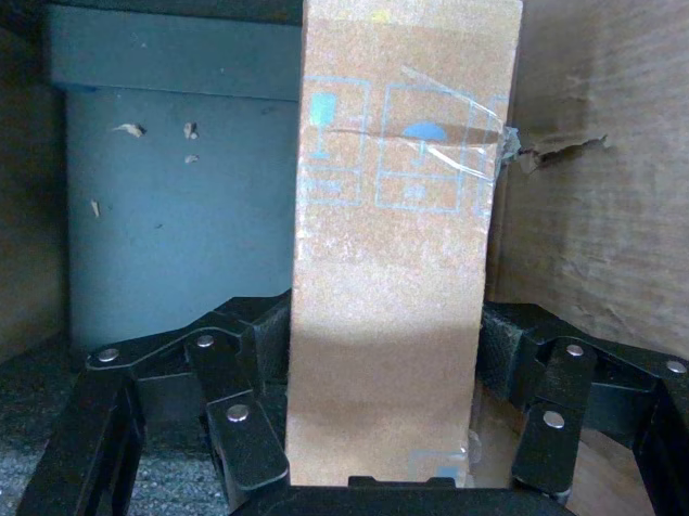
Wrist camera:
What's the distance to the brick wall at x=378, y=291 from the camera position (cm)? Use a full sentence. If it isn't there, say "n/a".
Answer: n/a
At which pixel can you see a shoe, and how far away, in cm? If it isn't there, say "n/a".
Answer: n/a
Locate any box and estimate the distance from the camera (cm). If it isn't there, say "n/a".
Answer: x=393, y=216, 12.5 centimetres
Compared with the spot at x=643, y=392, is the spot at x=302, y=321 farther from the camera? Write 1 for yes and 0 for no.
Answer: 1
